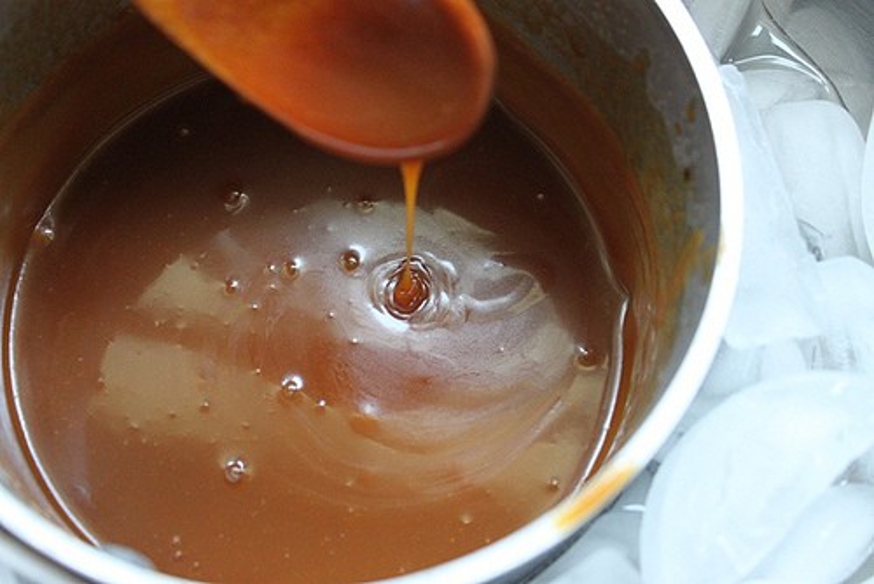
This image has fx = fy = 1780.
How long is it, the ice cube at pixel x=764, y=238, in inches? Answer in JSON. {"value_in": 2.4}
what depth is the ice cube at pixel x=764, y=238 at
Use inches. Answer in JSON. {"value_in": 15.3}
